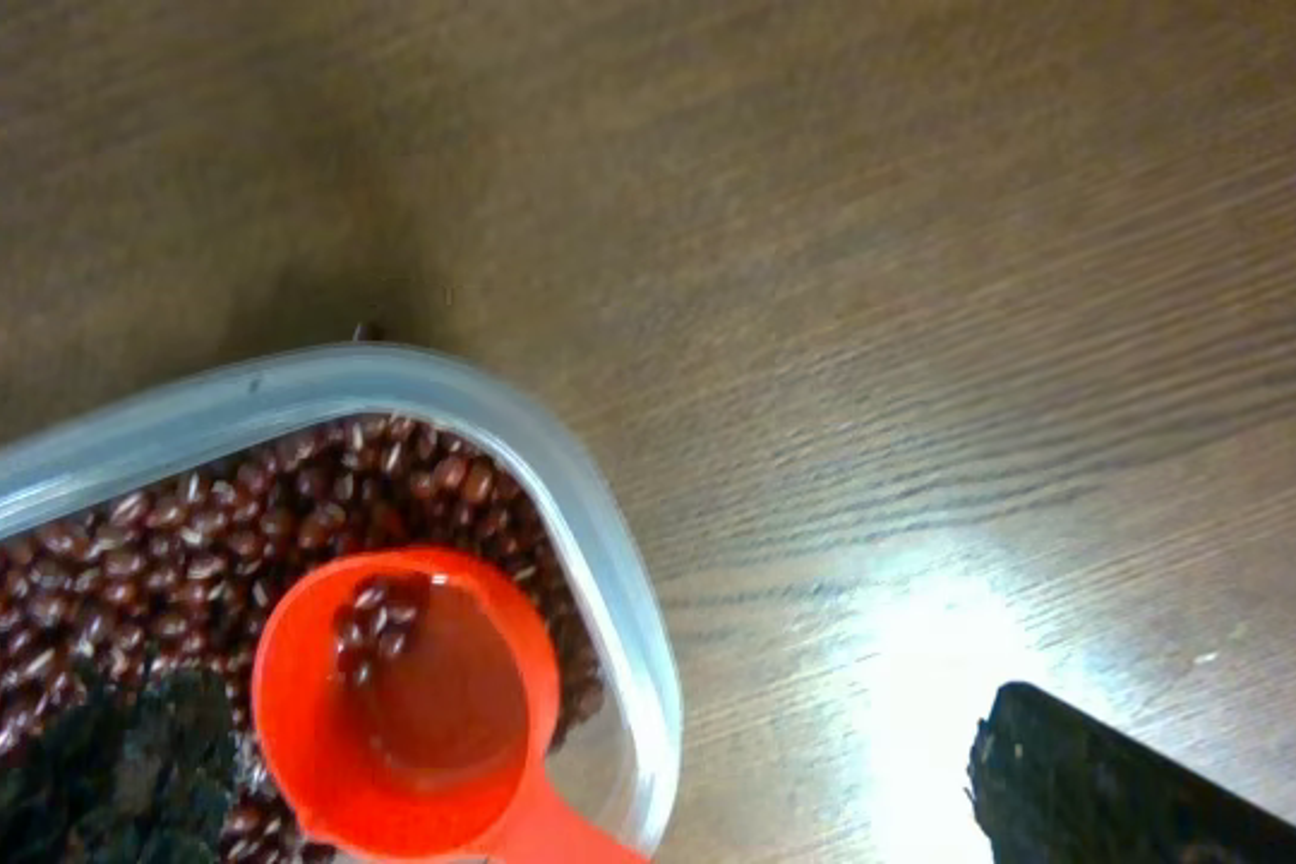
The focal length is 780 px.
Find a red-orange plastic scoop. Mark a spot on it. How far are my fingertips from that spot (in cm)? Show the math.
Where the fingertips would meet: at (613, 716), depth: about 9.5 cm
Red-orange plastic scoop: at (406, 769), depth: about 16.2 cm
Ahead = object depth - fingertip depth = 16.2 - 9.5 = 6.7 cm
Right of the fingertips: about -4.3 cm
Down from the fingertips: about 3.6 cm
Straight-line distance = sqrt(ahead^2 + right^2 + down^2) = sqrt(6.7^2 + (-4.3)^2 + 3.6^2) = 8.7 cm
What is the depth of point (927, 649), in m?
0.219
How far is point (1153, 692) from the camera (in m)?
0.227
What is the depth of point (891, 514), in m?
0.210
